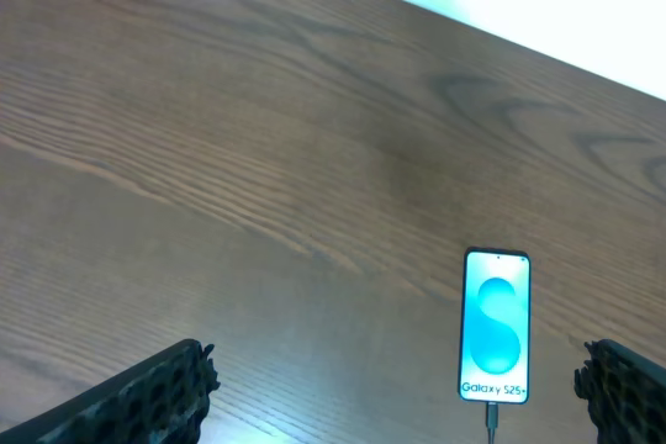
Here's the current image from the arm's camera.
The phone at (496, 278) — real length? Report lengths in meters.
Along its longest axis, the phone at (496, 278) measures 0.161 meters.

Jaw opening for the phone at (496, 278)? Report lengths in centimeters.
In reality, the phone at (496, 278) is 7.5 centimeters wide.

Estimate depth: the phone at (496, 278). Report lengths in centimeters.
Looking through the camera, the phone at (496, 278) is about 44.4 centimeters away.

